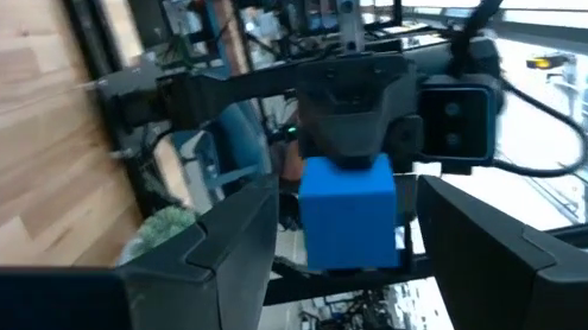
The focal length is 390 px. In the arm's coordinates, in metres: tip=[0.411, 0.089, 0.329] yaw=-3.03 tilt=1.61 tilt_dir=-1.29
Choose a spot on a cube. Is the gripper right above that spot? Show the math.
Cube: at (346, 210)
Where the gripper would land: left of the picture
Gap right in the picture: about 0.008 m
Gap up in the picture: about 0.010 m
Picture right, in the arm's axes = (cos(yaw), sin(yaw)) = (cos(-3.03), sin(-3.03)) = (-0.994, -0.111)
Picture up, in the arm's axes = (-sin(yaw), cos(yaw)) = (0.111, -0.994)
Move = gap right * picture right + gap up * picture up = 0.008 * (-0.994, -0.111) + 0.010 * (0.111, -0.994) = (-0.007, -0.011) m
New position = tip + move = (0.411, 0.089) + (-0.007, -0.011) = (0.404, 0.078) m
Distance to move = sqrt((-0.007)^2 + (-0.011)^2) = 0.013 m
Lined up (within 0.02 m)? 0.013 < 0.02, so yes
